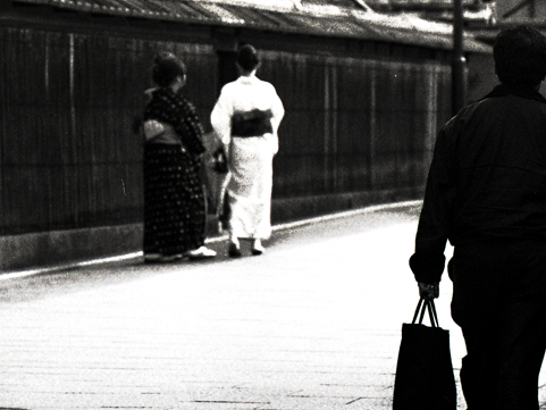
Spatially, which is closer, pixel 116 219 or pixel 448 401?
pixel 448 401

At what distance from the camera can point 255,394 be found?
9.28m

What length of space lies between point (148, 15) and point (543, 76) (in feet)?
36.9

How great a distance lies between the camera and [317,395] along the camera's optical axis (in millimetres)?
9253

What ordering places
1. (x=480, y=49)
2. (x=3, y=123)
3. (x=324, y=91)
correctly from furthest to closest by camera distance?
(x=480, y=49)
(x=324, y=91)
(x=3, y=123)

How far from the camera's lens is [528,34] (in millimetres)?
7329

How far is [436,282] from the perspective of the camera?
7.12 metres

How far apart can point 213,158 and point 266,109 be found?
2.52ft

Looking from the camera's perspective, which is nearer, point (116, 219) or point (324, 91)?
point (116, 219)

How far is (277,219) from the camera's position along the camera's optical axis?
22.5 meters

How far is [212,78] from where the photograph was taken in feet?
67.5

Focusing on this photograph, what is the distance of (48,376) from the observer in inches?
391

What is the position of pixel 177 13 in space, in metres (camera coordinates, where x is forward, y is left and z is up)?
(19.18, 0.95, 1.90)

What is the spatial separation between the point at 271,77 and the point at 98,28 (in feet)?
15.6

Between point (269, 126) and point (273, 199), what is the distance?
15.3 ft

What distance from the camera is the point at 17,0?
619 inches

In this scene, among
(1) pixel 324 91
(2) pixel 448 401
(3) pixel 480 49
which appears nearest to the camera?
(2) pixel 448 401

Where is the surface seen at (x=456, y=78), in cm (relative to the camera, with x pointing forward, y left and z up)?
(2904, -276, 189)

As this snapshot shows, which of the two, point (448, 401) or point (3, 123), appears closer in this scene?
point (448, 401)

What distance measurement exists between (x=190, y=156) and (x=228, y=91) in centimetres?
98

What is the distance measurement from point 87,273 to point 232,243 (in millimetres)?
1726

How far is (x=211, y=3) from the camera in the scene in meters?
21.3

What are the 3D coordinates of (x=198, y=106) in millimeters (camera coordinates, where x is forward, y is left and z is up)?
(20130, 780, 1028)
